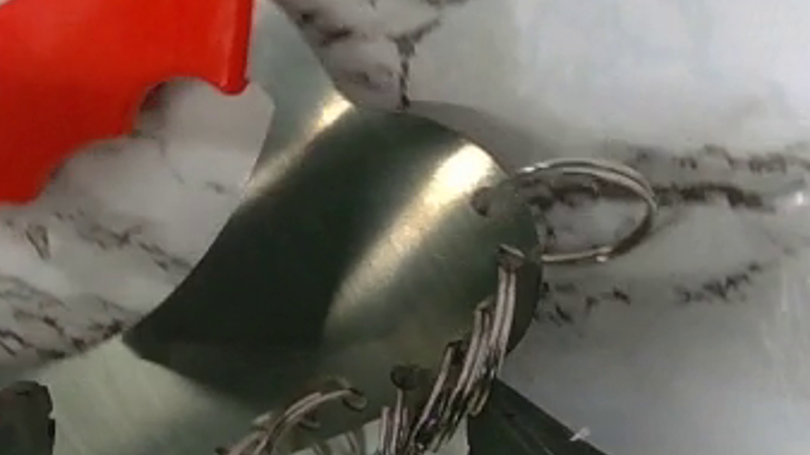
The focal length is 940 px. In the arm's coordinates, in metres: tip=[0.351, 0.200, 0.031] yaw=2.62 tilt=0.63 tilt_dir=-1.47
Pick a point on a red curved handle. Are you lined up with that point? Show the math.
Red curved handle: pixel (49, 75)
Spot straight below the gripper: (285, 368)
Offset right in the picture: about -0.036 m
Offset up in the picture: about 0.049 m
Picture right, in the arm's axes = (cos(yaw), sin(yaw)) = (cos(2.62), sin(2.62)) = (-0.867, 0.498)
Picture up, in the arm's axes = (-sin(yaw), cos(yaw)) = (-0.498, -0.867)
Move = offset right * picture right + offset up * picture up = -0.036 * (-0.867, 0.498) + 0.049 * (-0.498, -0.867) = (0.007, -0.060) m
New position = tip + move = (0.351, 0.200) + (0.007, -0.060) = (0.358, 0.140) m
Distance to move = sqrt(0.007^2 + (-0.060)^2) = 0.060 m
Lined up (within 0.02 m)? 0.060 >= 0.02, so no
